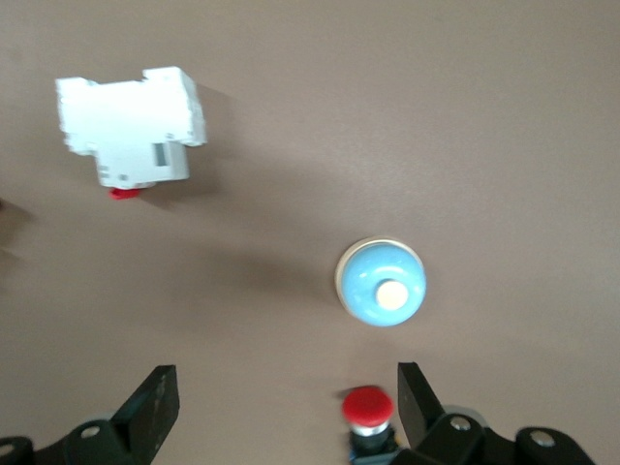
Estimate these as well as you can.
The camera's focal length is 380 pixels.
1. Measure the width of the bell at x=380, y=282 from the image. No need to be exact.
Close to 0.06 m.
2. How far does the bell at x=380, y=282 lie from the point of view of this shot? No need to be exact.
The bell at x=380, y=282 sits about 0.24 m away.
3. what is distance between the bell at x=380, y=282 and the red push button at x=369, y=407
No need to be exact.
I'd say 0.10 m.
